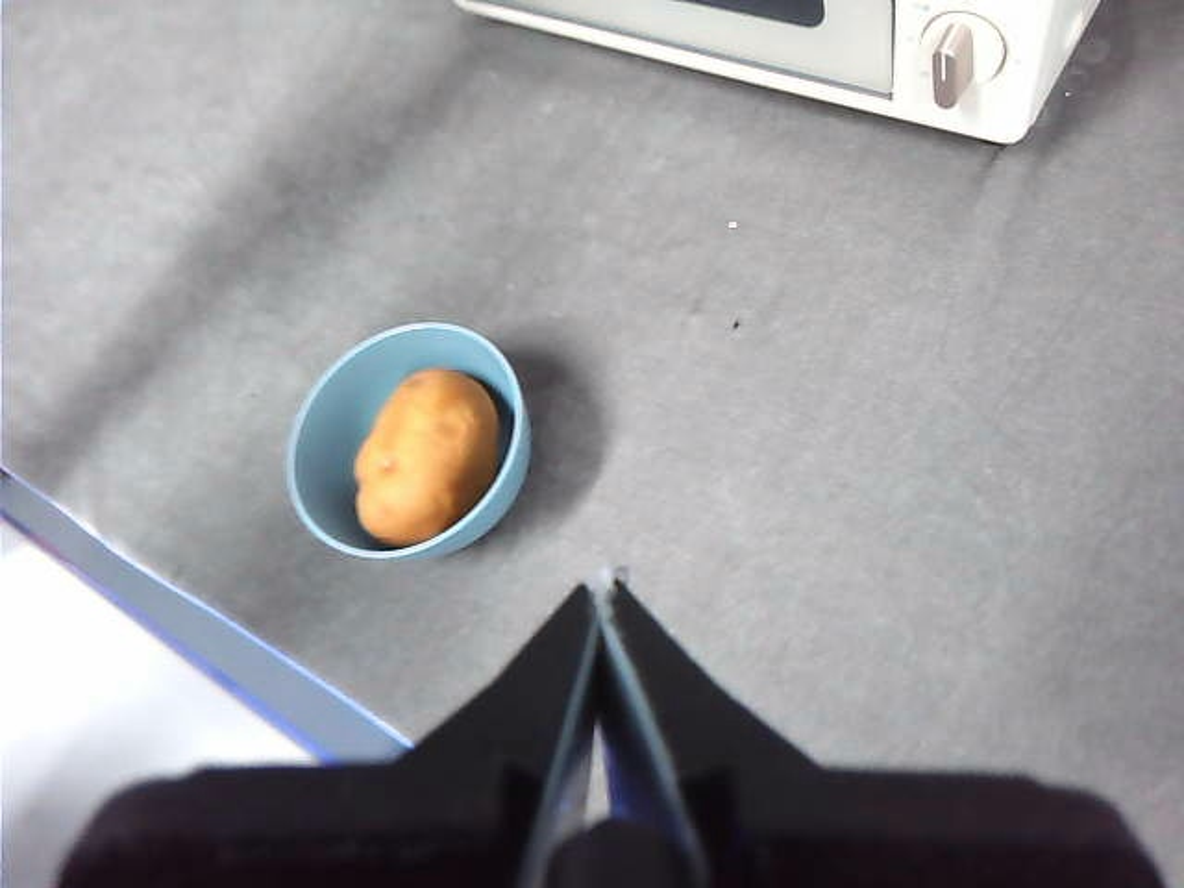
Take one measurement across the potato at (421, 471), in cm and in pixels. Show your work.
Actual size ≈ 8.7 cm
Edge pixels: (384, 540), (472, 380)
Size in pixels = √((472 - 384)² + (540 - 380)²) = 183 px
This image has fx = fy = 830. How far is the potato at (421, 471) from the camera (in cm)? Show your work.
Depth = focal length · actual size / size in pixels = 830 · 8.7 / 183 = 39.5 cm
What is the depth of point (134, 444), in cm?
50.7
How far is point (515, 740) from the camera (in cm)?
8.3
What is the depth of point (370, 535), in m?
0.40
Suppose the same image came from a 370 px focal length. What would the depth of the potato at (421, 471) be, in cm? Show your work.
Depth = focal length · actual size / size in pixels = 370 · 8.7 / 183 = 17.6 cm
